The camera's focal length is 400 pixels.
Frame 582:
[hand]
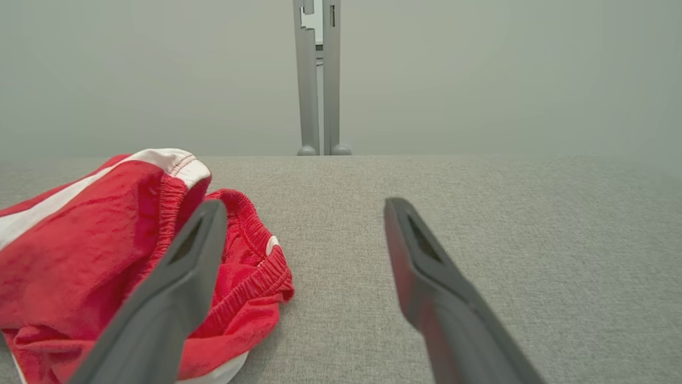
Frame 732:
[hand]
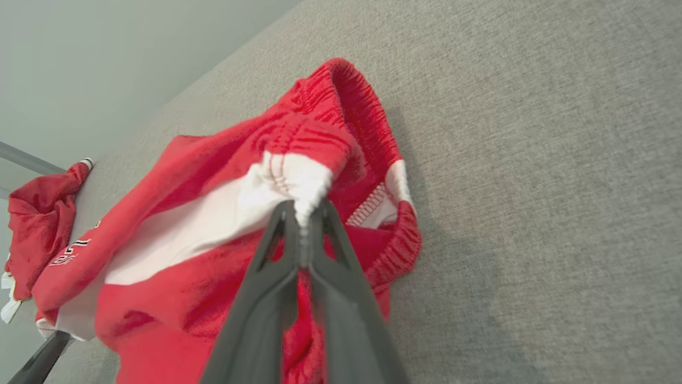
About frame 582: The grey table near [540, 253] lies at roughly 32.0 cm from the camera.
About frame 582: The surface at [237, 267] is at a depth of 25.6 cm.
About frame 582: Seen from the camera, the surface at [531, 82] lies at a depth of 75.3 cm.
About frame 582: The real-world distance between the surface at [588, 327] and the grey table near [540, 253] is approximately 6.9 cm.
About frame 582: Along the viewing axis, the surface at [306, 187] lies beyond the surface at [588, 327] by 13.7 cm.
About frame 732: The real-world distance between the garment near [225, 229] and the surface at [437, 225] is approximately 9.5 cm.
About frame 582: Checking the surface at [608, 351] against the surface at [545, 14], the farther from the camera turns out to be the surface at [545, 14].
